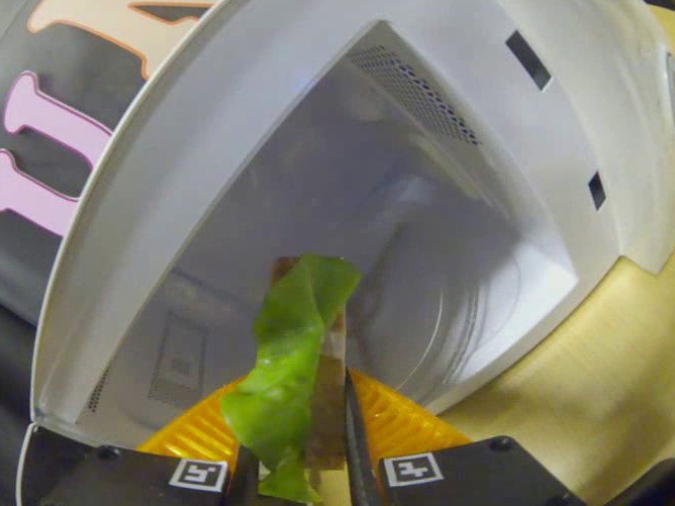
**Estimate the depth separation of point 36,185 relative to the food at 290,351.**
Roughly 0.257 metres.

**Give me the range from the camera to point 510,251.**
Estimated at 0.199 metres.

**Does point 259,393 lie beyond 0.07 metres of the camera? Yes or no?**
yes

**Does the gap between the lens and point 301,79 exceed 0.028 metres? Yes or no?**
yes

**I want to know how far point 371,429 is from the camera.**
That's 0.090 metres.

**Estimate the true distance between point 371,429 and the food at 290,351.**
It comes to 0.042 metres.

